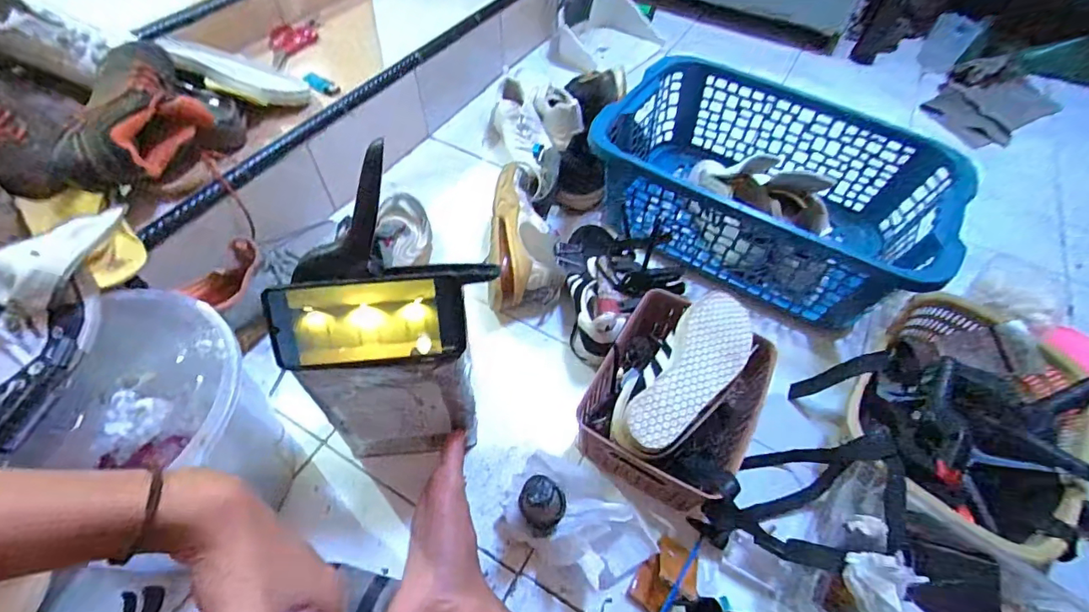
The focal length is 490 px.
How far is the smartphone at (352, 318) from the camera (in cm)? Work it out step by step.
Edge pixels: (268, 330), (465, 315)
Physical size parallel to the image plane ≈ 17.8 cm
Size in the image = √((465 - 268)² + (330 - 315)²) = 198 px
Distance = focal length × physical size / size in the image = 490 × 17.8 / 198 = 44.1 cm
